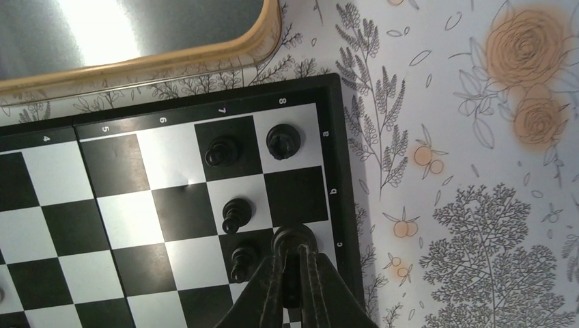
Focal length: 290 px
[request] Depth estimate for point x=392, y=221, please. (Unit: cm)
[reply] 18.1 centimeters
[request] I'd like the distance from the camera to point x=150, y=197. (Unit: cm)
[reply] 16.2 centimeters
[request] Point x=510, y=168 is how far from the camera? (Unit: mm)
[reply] 173 millimeters
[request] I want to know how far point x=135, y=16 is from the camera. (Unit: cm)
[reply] 15.7 centimeters
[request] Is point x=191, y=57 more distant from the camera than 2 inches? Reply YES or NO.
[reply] YES
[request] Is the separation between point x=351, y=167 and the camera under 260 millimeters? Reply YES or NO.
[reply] YES
